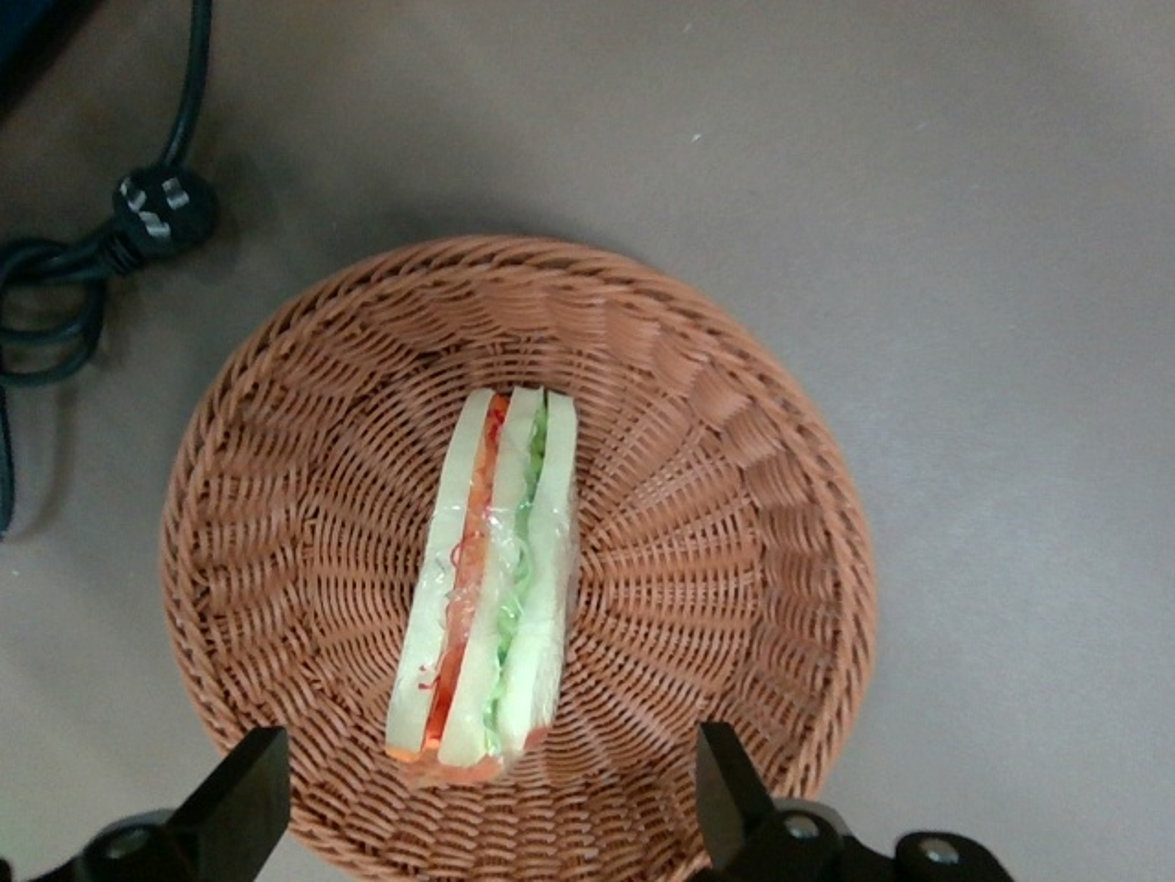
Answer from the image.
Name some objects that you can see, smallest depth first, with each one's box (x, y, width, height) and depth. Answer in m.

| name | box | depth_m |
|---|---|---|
| wrapped sandwich | [386, 388, 192, 397] | 0.239 |
| black power plug | [0, 0, 217, 538] | 0.292 |
| brown wicker basket | [162, 237, 712, 643] | 0.315 |

